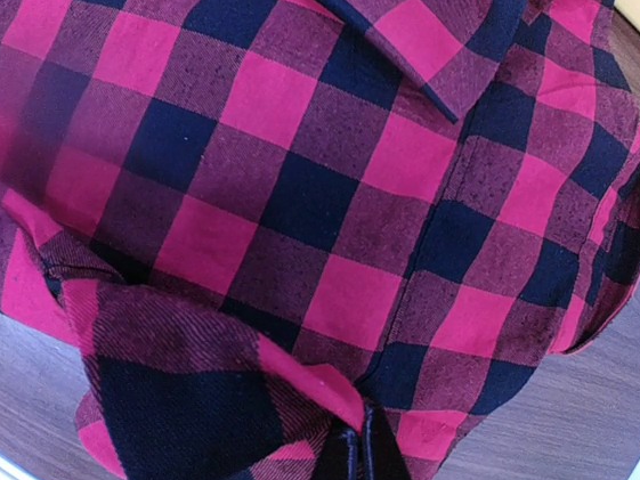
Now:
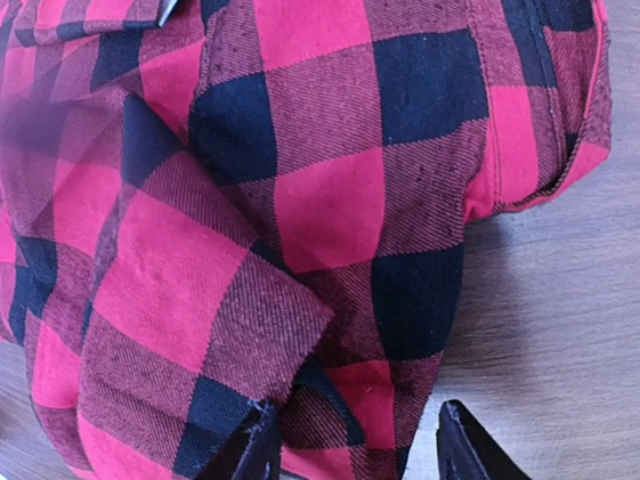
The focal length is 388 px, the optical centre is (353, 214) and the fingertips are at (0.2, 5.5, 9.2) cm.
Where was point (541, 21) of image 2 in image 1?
[603, 268]
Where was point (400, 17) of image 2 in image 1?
[559, 229]
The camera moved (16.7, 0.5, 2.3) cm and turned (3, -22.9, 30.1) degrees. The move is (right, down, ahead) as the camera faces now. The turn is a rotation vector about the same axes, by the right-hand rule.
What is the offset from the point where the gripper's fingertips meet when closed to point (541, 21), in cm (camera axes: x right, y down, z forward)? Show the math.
In image 1: (603, 268)
Lens distortion: too large to triangulate
Estimated depth ≈ 11.4 cm
Right of the camera ≈ 6.6 cm
Down from the camera ≈ -6.8 cm
Offset = (right, down, depth) - fingertips = (6.6, -6.8, 11.4) - (0.2, 5.5, 9.2) = (6.4, -12.3, 2.2) cm
Between the fingers? no
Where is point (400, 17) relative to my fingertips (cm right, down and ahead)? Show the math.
In image 1: (559, 229)
Lens distortion: too large to triangulate
Estimated depth ≈ 12.5 cm
Right of the camera ≈ 1.7 cm
Down from the camera ≈ -7.0 cm
Offset = (right, down, depth) - fingertips = (1.7, -7.0, 12.5) - (0.2, 5.5, 9.2) = (1.5, -12.5, 3.3) cm
Between the fingers? no
